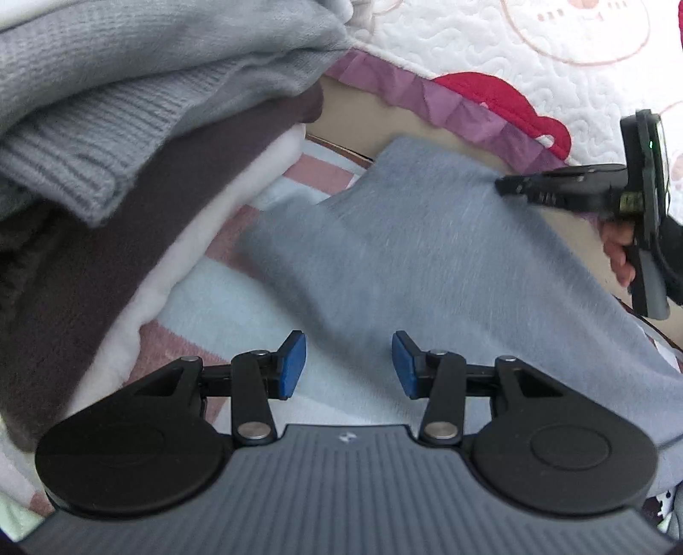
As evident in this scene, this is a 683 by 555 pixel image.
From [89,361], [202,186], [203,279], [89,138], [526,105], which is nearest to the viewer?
[89,138]

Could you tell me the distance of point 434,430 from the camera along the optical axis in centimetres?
6.1

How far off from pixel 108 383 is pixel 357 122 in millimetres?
394

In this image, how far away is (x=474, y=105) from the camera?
33.0cm

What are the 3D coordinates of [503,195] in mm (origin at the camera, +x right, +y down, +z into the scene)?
(172, -87, 302)

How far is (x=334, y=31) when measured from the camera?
0.164 meters

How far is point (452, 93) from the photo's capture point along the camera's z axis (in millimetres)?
329

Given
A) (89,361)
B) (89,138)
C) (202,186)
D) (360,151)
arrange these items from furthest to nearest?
(360,151), (202,186), (89,361), (89,138)

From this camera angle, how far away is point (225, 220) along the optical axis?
22.5 cm

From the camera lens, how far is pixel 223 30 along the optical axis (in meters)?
0.100

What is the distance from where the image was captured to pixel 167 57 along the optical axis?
0.087m

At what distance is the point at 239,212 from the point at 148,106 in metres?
0.168

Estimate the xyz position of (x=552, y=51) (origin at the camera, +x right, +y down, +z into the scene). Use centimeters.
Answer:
(26.1, -28.1, 25.3)

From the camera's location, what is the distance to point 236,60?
123mm

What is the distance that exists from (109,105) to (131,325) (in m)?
0.107

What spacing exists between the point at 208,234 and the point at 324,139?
268 millimetres

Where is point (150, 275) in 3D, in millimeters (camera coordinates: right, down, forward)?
(-102, -1, 146)

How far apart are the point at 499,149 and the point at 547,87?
0.371 ft

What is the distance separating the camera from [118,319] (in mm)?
126

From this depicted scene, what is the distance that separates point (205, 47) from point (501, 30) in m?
0.364

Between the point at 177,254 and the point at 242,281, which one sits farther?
the point at 242,281

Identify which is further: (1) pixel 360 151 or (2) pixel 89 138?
(1) pixel 360 151
